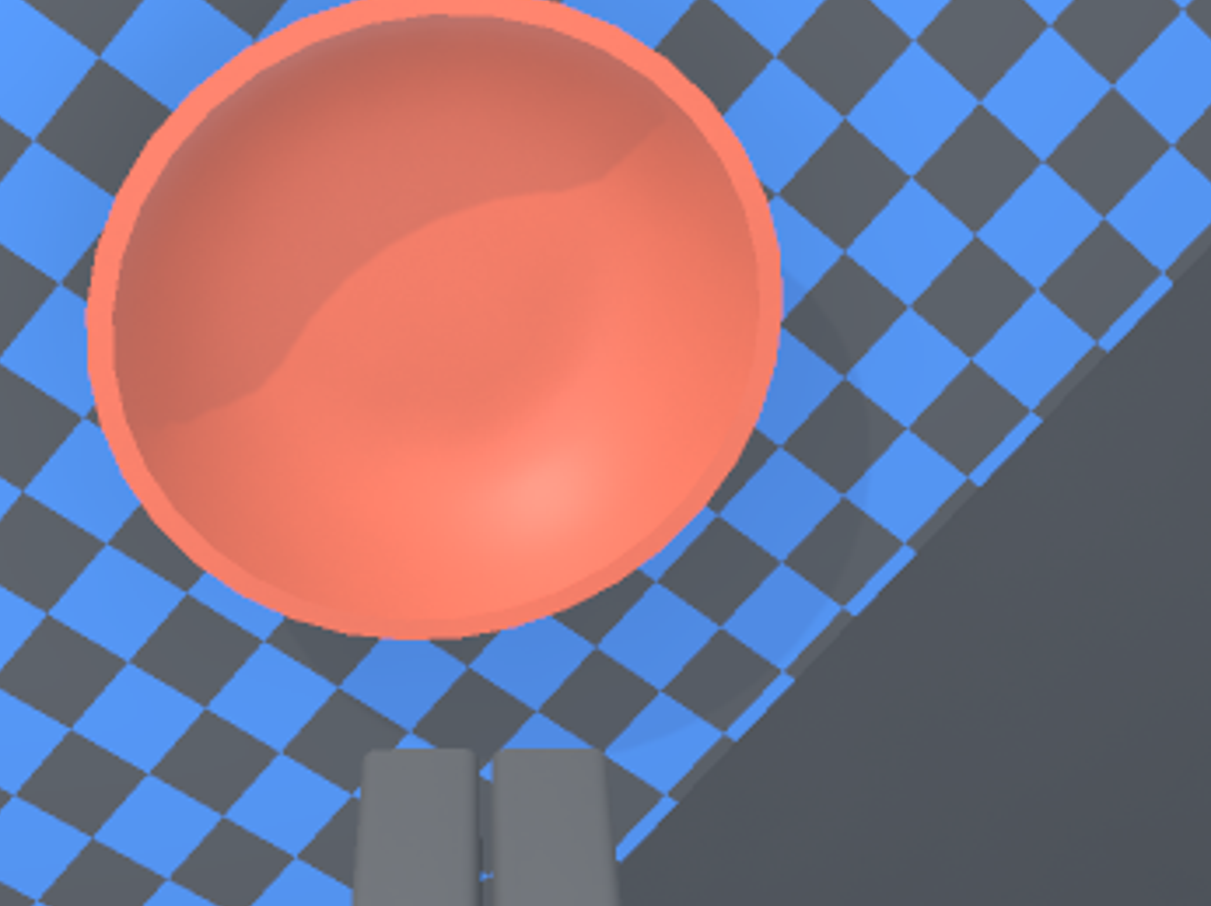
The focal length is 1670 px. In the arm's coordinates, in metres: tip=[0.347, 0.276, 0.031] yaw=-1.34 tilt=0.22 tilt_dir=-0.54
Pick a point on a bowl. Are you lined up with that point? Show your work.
Bowl: at (435, 313)
Where the gripper would land: (343, 230)
Error right in the picture ~ 0.012 m
Error up in the picture ~ -0.012 m
Picture right, in the arm's axes = (cos(yaw), sin(yaw)) = (cos(-1.34), sin(-1.34)) = (0.229, -0.973)
Picture up, in the arm's axes = (-sin(yaw), cos(yaw)) = (0.973, 0.229)
Move = error right * picture right + error up * picture up = 0.012 * (0.229, -0.973) + (-0.012) * (0.973, 0.229) = (-0.009, -0.014) m
Goal = tip + move = (0.347, 0.276) + (-0.009, -0.014) = (0.338, 0.262) m
Length of the move = sqrt((-0.009)**2 + (-0.014)**2) = 0.017 m
Lined up (within 0.02 m)? 0.017 < 0.02, so yes
